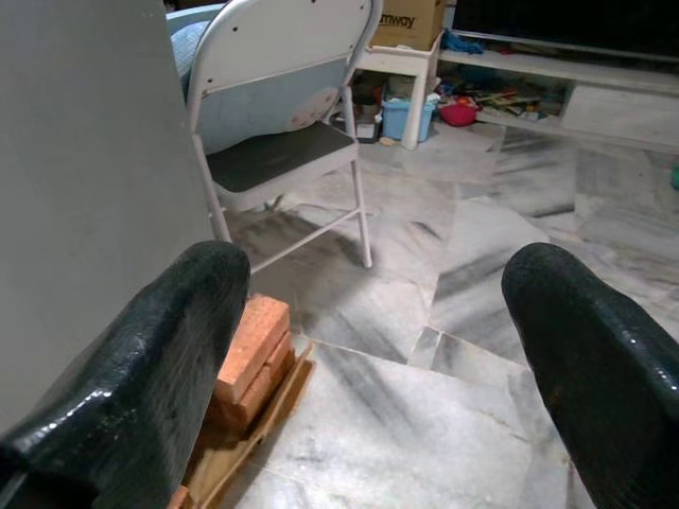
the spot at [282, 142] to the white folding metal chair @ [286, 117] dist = 6 centimeters
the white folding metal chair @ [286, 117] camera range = 95 centimeters
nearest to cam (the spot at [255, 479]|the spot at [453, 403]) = the spot at [255, 479]
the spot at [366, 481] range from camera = 80 centimeters
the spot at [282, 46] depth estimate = 74 centimeters
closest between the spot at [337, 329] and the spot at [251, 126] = the spot at [251, 126]
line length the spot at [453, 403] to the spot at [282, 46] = 79 centimeters
